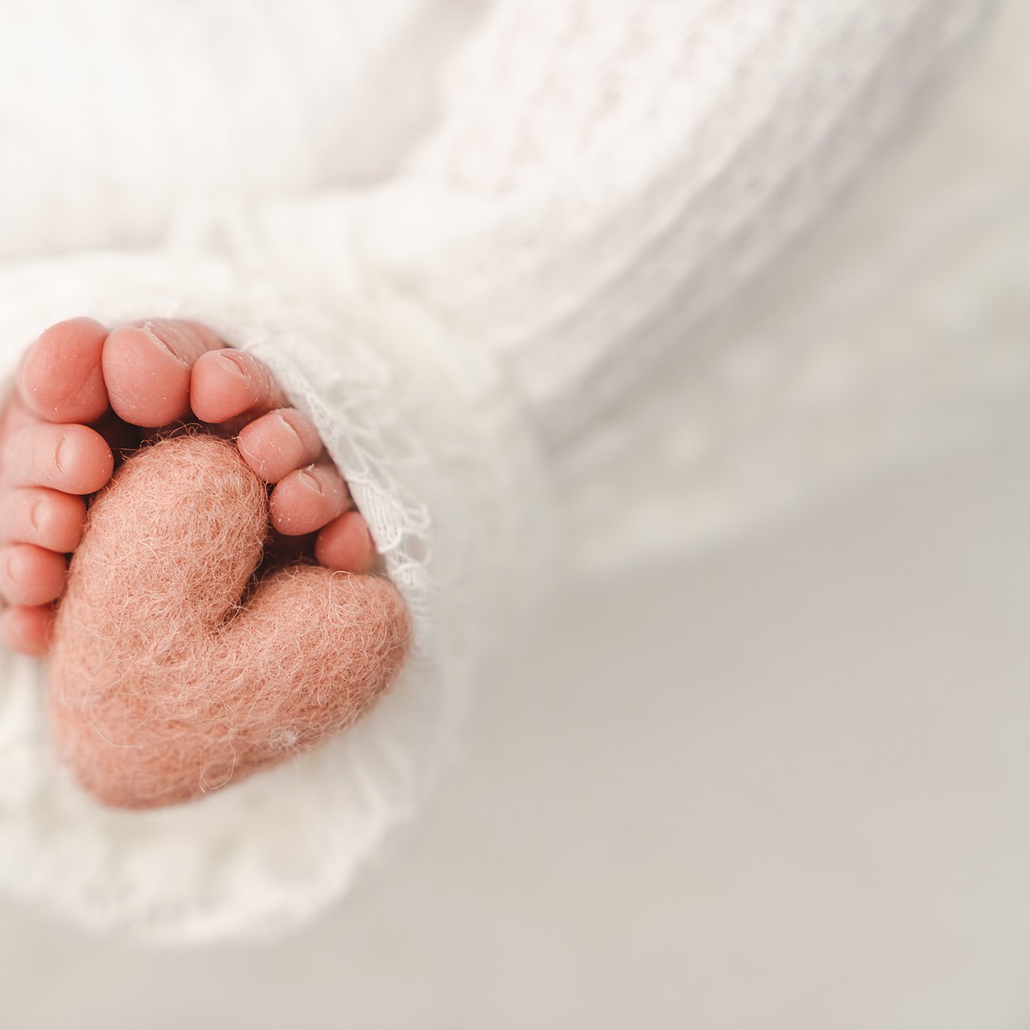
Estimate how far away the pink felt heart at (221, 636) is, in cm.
26.9
